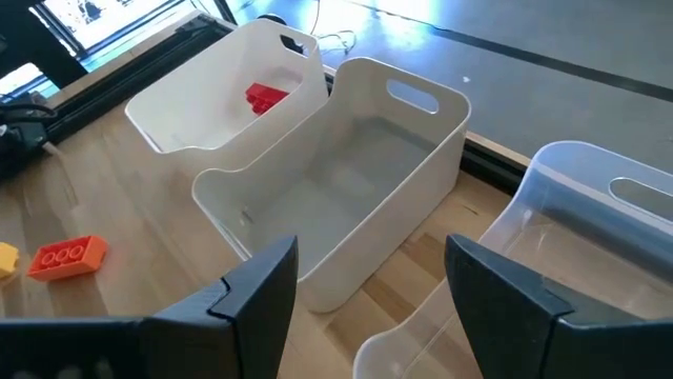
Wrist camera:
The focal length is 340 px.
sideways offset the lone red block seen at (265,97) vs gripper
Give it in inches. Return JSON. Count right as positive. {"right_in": -3.9}
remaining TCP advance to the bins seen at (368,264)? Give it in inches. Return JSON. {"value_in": 4.8}
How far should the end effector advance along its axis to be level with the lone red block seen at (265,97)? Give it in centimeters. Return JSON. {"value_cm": 30.7}
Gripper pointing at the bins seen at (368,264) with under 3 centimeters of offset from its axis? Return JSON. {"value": false}
